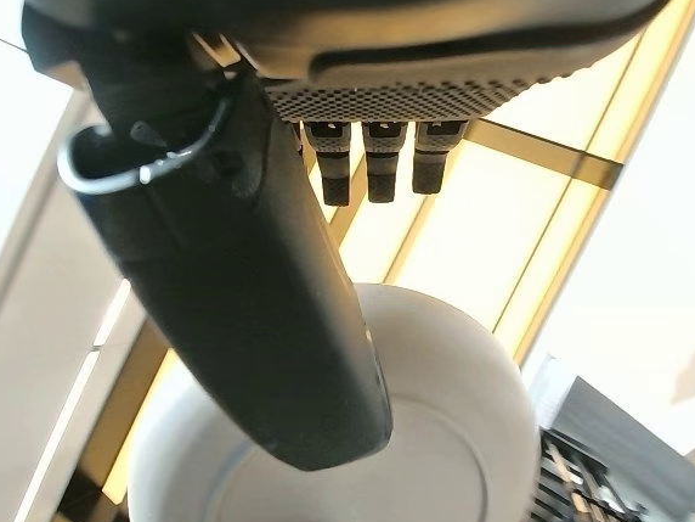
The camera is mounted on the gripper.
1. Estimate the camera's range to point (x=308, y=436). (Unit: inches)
3.1 in
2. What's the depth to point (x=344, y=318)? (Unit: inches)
2.7 in
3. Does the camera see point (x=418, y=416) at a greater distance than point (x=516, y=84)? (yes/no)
yes
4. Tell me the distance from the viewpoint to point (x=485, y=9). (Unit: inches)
1.7 in
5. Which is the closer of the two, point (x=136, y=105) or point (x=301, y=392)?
point (x=136, y=105)
